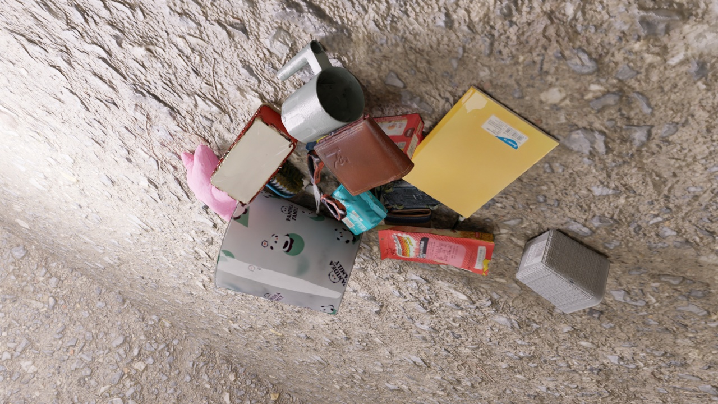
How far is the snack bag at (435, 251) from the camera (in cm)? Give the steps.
Opposite edges: (378, 238), (492, 254)
Physical size ≈ 21.0 cm
Size in the image = √((492 − 378)² + (254 − 238)²) = 115 px
Focal length ≈ 510 px
Distance from the camera = focal length × physical size / size in the image = 510 × 21.0 / 115 = 93.1 cm
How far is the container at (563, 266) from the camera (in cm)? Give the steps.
Opposite edges: (523, 250), (604, 294)
Physical size ≈ 15.4 cm
Size in the image = √((604 − 523)² + (294 − 250)²) = 92 px
Distance from the camera = focal length × physical size / size in the image = 510 × 15.4 / 92 = 85.4 cm
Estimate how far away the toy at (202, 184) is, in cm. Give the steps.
Opposite edges: (197, 145), (228, 221)
Physical size ≈ 16.7 cm
Size in the image = √((228 − 197)² + (221 − 145)²) = 82 px
Distance from the camera = focal length × physical size / size in the image = 510 × 16.7 / 82 = 103.9 cm
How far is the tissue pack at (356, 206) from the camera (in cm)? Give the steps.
Opposite edges: (339, 186), (375, 227)
Physical size ≈ 9.8 cm
Size in the image = √((375 − 339)² + (227 − 186)²) = 55 px
Distance from the camera = focal length × physical size / size in the image = 510 × 9.8 / 55 = 90.9 cm
